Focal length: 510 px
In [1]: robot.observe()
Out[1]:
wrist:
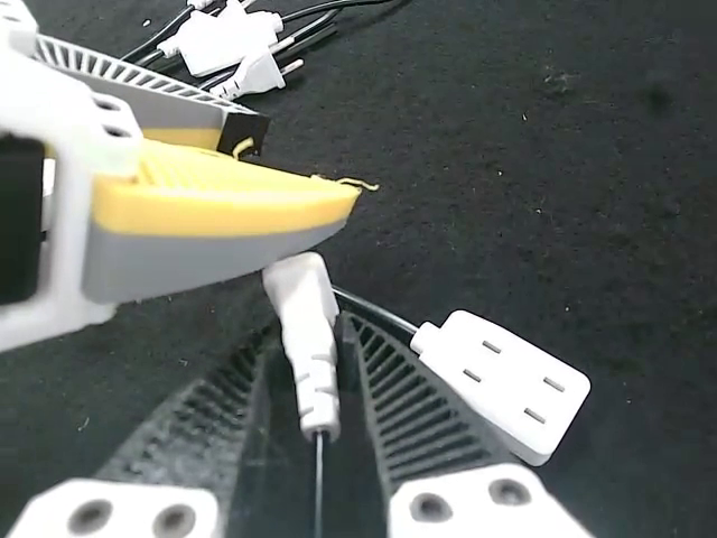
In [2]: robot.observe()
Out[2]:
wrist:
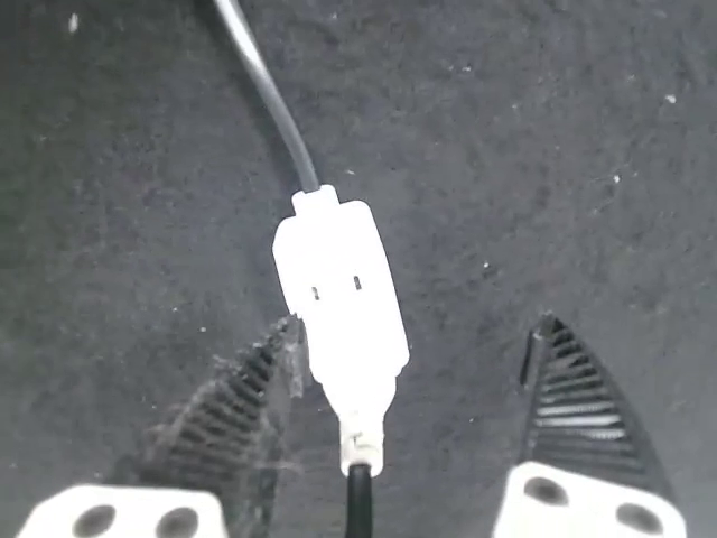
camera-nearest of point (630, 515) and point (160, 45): Point (630, 515)
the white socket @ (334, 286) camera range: 14.2 centimeters
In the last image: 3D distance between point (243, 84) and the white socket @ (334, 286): 5.8 centimeters
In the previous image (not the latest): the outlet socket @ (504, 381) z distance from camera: 16.2 centimeters
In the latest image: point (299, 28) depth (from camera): 12.9 centimeters
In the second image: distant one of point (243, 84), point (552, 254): Point (552, 254)
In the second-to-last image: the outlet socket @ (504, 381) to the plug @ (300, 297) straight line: 8.0 centimeters
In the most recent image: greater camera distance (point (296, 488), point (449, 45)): Point (296, 488)
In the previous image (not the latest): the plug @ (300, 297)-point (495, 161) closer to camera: The plug @ (300, 297)
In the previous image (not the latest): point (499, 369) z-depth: 16.4 centimeters
